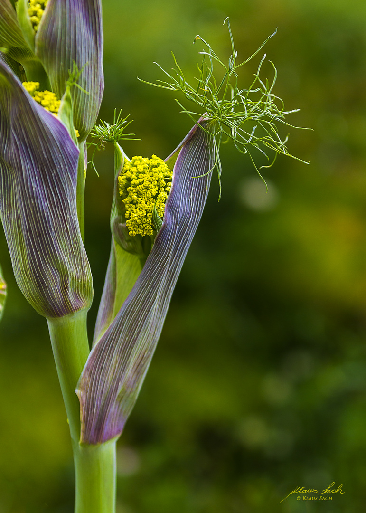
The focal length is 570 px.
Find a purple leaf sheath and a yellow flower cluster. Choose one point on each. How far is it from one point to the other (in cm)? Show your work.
Purple leaf sheath: at (145, 303), depth ~ 18.9 cm
Yellow flower cluster: at (143, 192), depth ~ 17.8 cm
Difference across the image ~ 3.6 cm
Depth difference = 18.9 - 17.8 = 1.1 cm
Distance = sqrt(difference across the image**2 + depth difference**2) = sqrt(3.6**2 + 1.1**2) = 3.8 cm
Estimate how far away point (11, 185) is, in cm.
16.8
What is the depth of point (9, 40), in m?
0.162
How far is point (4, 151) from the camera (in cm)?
16.4
